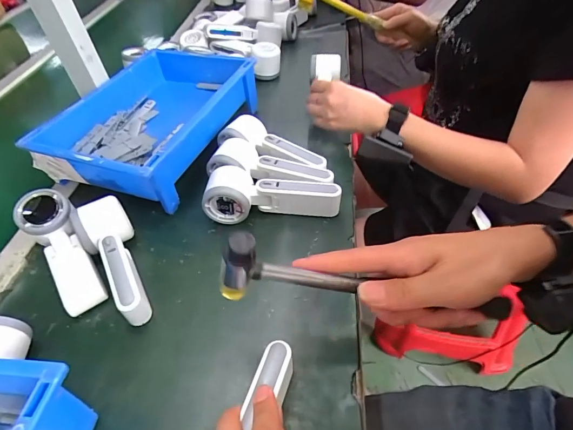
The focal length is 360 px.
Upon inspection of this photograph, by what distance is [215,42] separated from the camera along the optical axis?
78.7 cm

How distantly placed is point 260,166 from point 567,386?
0.52 metres

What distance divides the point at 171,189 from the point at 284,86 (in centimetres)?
39.6

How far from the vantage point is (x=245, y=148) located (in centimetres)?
48.8

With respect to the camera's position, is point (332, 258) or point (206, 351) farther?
point (206, 351)

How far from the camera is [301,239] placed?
0.44 m

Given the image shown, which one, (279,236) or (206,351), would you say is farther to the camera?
(279,236)

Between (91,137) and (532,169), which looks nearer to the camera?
(532,169)

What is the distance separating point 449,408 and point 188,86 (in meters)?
0.67

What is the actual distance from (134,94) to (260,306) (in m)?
0.48

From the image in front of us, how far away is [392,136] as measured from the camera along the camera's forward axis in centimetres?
47.4

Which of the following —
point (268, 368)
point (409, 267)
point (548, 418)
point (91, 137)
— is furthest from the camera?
point (91, 137)

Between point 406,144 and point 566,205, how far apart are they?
0.38 m

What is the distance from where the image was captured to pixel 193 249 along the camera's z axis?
17.37 inches

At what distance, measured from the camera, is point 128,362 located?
1.145 feet

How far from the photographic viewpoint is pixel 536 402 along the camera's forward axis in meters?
0.44

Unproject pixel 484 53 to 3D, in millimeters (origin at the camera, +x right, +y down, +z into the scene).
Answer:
(263, -215, 480)

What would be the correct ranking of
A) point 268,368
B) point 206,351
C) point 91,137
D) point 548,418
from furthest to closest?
1. point 91,137
2. point 548,418
3. point 206,351
4. point 268,368

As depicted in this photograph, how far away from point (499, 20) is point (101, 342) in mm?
611

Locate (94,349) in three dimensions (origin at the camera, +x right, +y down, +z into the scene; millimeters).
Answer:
(-193, 135, 362)

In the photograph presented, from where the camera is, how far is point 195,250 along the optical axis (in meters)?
0.44

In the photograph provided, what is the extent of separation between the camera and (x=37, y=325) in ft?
1.27

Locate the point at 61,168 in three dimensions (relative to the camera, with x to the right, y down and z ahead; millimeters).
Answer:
(-308, -64, 494)
